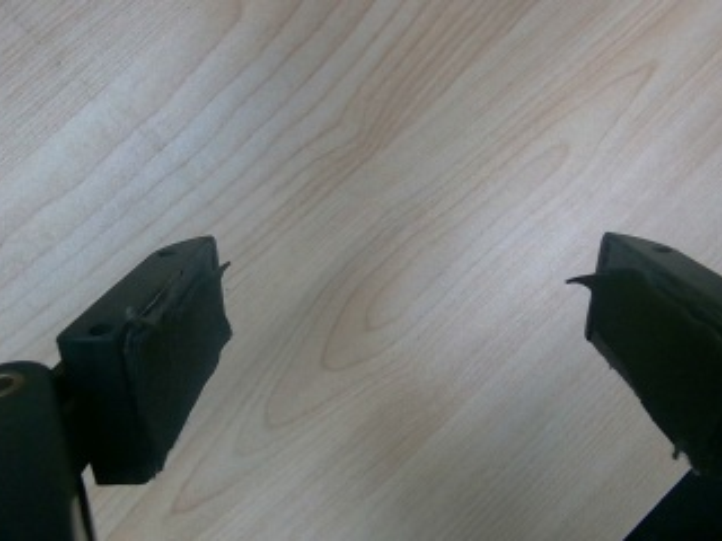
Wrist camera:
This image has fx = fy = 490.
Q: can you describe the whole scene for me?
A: a pale wood-grain surface fills most of the view, with the grain running diagonally. a black gripper finger with ragged edges comes in from each side, and the space between them is empty. there's also a dark patch in the bottom right corner.
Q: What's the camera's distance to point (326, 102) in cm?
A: about 18.6 centimetres
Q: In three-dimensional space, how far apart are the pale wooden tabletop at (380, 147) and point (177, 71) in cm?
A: about 8.1 centimetres
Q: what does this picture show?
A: two black gripper fingers held apart over a pale wood-grain surface with nothing between them.
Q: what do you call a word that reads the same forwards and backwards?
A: it's called a palindrome.
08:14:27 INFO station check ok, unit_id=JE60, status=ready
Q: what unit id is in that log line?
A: the unit id is JE60.
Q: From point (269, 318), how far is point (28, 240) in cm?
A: about 9.2 centimetres
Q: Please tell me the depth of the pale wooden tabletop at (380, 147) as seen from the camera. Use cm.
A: about 18.7 centimetres
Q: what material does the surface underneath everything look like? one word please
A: wood
